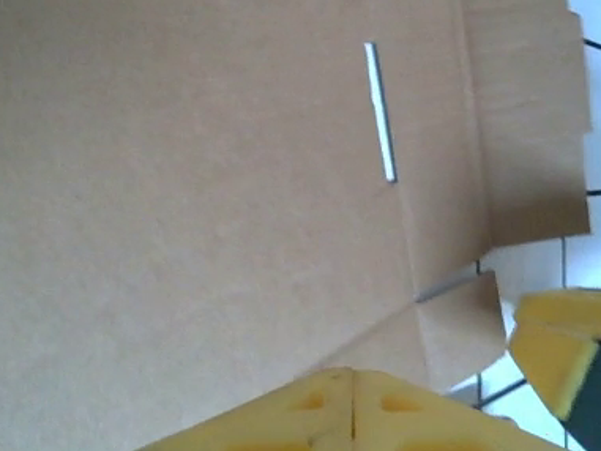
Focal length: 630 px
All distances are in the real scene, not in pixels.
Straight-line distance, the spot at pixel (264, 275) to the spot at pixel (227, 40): 3 in.
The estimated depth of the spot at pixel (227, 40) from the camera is 8 in.
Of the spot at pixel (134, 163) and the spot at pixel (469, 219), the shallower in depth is the spot at pixel (134, 163).
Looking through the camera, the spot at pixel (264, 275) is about 8 in away.
